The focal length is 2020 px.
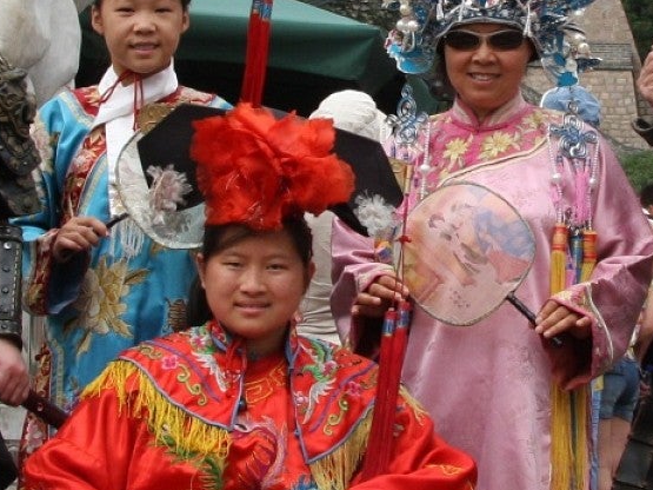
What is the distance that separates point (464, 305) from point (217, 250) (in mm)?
801

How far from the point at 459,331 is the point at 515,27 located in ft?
2.69

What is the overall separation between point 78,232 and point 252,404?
2.29 ft

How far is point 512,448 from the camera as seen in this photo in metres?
5.15

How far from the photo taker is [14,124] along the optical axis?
4.87 meters

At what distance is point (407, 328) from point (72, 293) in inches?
34.2

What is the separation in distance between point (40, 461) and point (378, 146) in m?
1.11

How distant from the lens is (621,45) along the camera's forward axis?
47094 mm

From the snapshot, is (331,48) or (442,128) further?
(331,48)

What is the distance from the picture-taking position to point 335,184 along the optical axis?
462 cm

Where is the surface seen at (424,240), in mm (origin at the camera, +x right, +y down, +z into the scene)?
(257, -11, 5316)

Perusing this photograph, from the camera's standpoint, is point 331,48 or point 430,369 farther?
point 331,48

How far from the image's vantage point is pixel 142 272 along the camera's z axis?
5.22 meters

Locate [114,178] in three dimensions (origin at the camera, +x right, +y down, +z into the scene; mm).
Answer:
(-547, -172, 5215)

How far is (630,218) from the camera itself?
17.5 feet

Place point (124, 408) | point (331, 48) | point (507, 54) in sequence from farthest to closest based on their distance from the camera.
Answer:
point (331, 48) → point (507, 54) → point (124, 408)

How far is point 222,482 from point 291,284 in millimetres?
495

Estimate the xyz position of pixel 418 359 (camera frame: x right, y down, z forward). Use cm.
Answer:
(24, 30, 529)

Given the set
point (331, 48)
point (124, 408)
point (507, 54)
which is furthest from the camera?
point (331, 48)

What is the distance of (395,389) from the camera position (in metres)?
4.65

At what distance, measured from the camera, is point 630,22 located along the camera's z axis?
5265 centimetres

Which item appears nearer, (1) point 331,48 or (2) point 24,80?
(2) point 24,80

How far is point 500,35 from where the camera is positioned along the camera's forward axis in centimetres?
534
